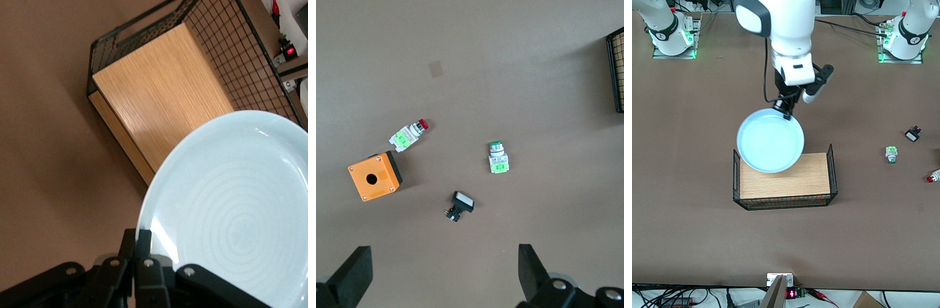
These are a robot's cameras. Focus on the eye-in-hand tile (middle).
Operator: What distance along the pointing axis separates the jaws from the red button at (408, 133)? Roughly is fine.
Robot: 34 cm
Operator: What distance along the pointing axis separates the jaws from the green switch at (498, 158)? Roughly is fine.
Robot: 35 cm
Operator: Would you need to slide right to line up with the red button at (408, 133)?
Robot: nope
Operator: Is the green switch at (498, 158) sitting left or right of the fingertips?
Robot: right
